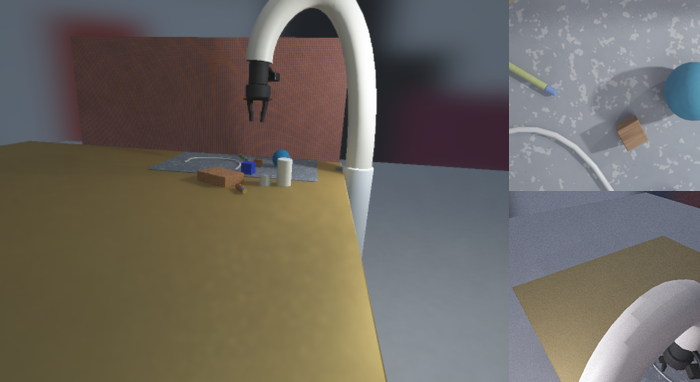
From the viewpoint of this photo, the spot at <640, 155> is 10.7 inches away.
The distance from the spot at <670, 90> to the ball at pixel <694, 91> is 0.9 inches.
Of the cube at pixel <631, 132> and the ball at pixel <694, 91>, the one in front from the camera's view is the ball.
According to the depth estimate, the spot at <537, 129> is 10.4 inches from the camera.
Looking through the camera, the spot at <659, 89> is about 10.3 inches away.
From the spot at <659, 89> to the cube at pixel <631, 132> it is 2.2 inches.
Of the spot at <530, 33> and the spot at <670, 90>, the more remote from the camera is the spot at <530, 33>.
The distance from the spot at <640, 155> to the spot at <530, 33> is 6.8 inches.
